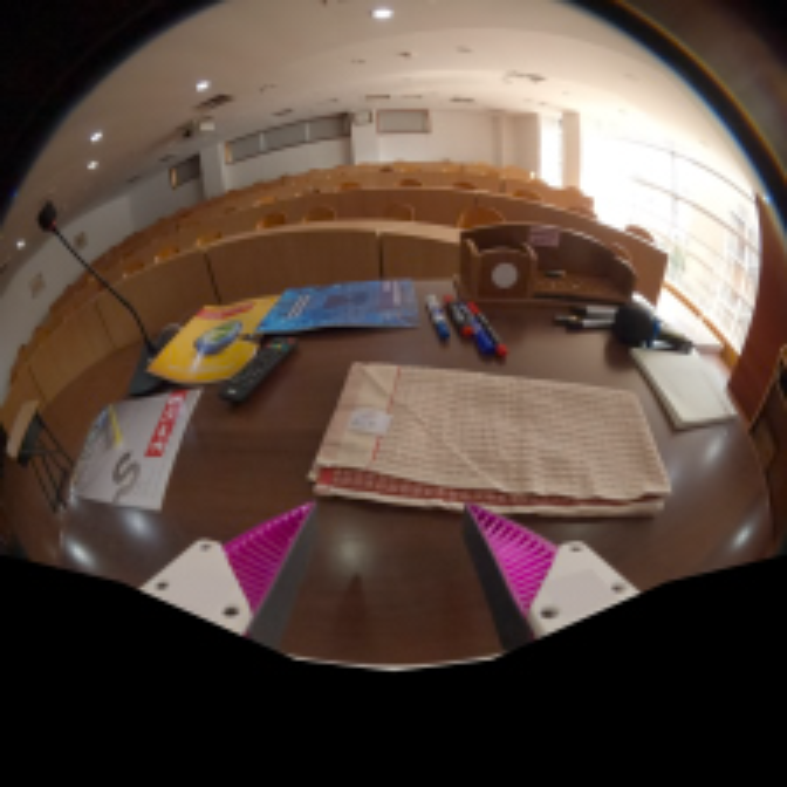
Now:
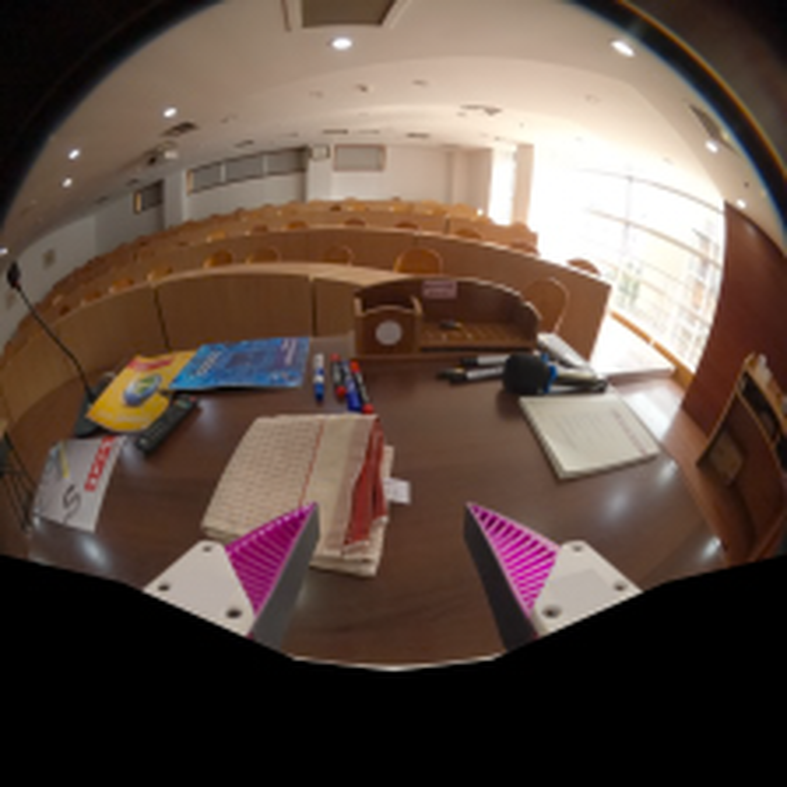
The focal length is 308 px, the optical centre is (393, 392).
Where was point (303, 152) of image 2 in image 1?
[345, 118]
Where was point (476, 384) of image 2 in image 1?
[589, 333]
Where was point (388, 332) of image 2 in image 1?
[504, 274]
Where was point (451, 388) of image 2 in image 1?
[567, 334]
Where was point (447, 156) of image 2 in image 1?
[494, 120]
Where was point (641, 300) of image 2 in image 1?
[688, 274]
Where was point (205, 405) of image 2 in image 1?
[305, 348]
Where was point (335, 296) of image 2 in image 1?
[403, 251]
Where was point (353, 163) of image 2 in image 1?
[398, 127]
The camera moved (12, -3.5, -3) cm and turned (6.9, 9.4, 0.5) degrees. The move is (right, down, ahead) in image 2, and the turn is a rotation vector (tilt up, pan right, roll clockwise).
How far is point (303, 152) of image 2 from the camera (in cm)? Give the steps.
Match in image 1: (345, 118)
Lens distortion: too large to triangulate
Depth ~ 506.2 cm
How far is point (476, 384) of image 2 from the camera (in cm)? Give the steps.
Match in image 1: (589, 333)
Lens distortion: too large to triangulate
Depth ~ 55.3 cm
